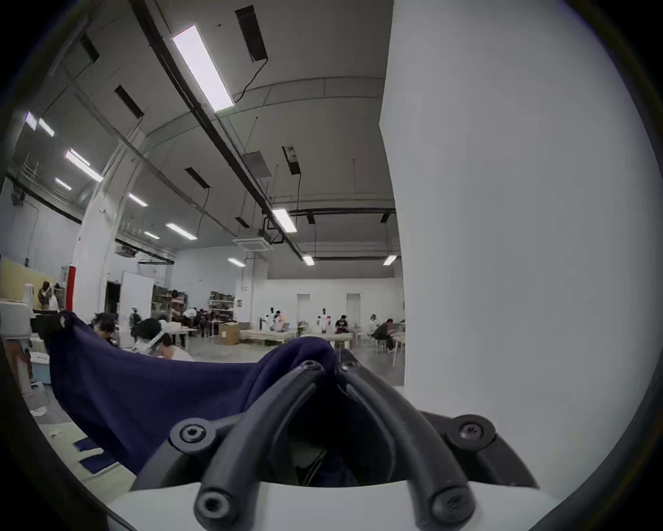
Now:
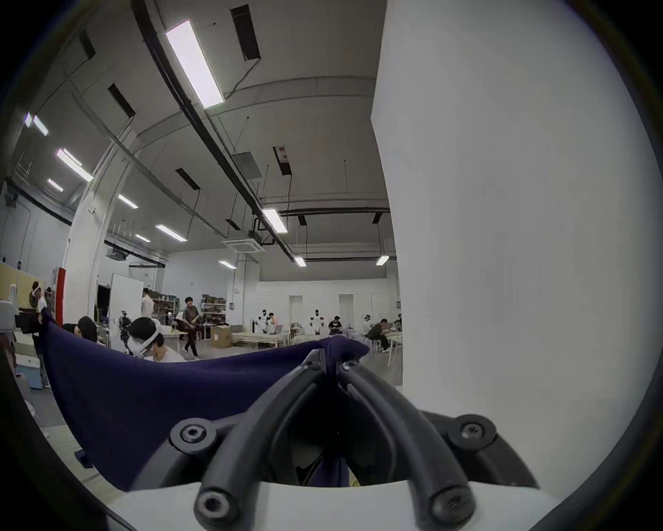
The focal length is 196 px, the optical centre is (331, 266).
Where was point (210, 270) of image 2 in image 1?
[219, 267]
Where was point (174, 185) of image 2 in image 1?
[184, 184]
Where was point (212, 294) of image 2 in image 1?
[220, 291]
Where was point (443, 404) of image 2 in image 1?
[439, 402]
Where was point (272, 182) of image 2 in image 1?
[282, 181]
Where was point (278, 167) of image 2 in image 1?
[287, 167]
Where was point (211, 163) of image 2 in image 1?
[220, 163]
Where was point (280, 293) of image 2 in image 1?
[288, 291]
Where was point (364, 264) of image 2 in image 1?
[372, 264]
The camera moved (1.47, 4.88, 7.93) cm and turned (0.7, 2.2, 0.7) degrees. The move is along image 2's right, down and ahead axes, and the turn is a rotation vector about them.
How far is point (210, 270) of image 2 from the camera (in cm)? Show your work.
Same point in image 1: (219, 267)
Lens distortion: too large to triangulate
Depth ≈ 920.4 cm
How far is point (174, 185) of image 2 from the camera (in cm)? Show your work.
Same point in image 1: (184, 184)
Lens distortion: too large to triangulate
Depth ≈ 494.4 cm
